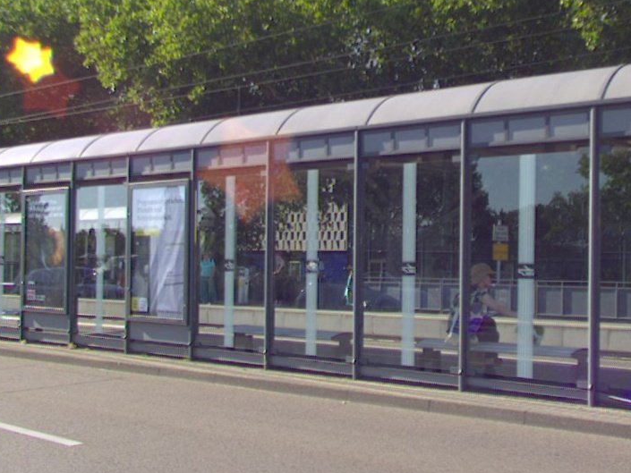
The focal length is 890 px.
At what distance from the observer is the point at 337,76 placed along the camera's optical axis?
3357cm

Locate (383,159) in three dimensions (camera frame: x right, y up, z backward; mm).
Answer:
(774, 849, -10084)

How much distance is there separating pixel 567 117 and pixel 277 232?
13.3 feet

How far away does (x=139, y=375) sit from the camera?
36.4 ft

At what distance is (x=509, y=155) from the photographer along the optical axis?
373 inches

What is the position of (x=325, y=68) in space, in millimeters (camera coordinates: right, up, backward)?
(461, 6827, -37435)

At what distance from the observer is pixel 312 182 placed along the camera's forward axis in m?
10.2

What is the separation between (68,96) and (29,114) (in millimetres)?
9321

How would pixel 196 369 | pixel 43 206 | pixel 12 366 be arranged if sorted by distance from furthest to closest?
pixel 43 206 → pixel 12 366 → pixel 196 369

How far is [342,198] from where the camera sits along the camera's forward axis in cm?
4312

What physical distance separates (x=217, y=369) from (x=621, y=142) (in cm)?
545

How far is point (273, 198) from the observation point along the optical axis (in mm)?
10656

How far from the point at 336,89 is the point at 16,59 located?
65.3 feet

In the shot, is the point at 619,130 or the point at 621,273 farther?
the point at 621,273

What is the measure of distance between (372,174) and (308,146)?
6.25ft

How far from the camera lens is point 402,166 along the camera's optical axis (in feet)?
37.8

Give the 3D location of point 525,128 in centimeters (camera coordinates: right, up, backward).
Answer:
(201, 100, -843)

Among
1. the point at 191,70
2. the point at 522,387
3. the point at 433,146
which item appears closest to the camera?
the point at 522,387

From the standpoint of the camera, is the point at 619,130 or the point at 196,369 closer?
the point at 619,130

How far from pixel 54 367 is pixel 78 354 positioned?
559 mm

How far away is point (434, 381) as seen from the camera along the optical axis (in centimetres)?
904

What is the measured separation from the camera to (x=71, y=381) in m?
10.9

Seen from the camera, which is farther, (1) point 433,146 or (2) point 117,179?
(2) point 117,179
